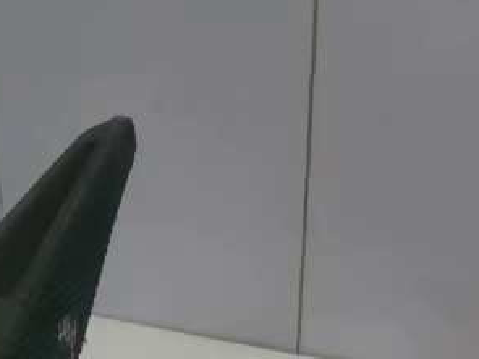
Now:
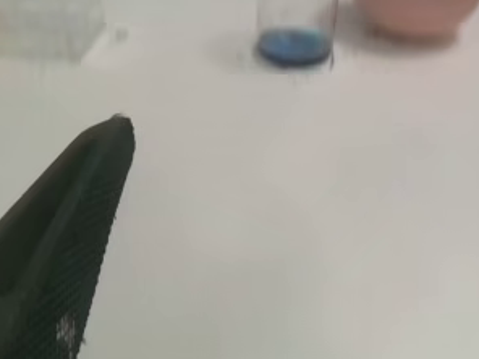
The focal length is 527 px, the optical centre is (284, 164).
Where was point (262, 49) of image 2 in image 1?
out of view
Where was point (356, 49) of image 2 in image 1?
out of view
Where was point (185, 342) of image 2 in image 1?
out of view
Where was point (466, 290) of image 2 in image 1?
out of view
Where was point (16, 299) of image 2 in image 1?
on the gripper
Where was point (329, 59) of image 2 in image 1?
out of view
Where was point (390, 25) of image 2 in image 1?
out of view
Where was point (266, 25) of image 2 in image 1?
out of view
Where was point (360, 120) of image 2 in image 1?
out of view
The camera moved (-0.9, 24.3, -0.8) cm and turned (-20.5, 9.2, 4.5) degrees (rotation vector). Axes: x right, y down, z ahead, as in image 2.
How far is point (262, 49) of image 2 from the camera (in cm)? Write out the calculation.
Same point in image 1: out of view, so can't triangulate
Estimated depth ≈ 49.8 cm
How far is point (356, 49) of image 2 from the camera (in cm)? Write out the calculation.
Same point in image 1: out of view, so can't triangulate
Estimated depth ≈ 52.9 cm
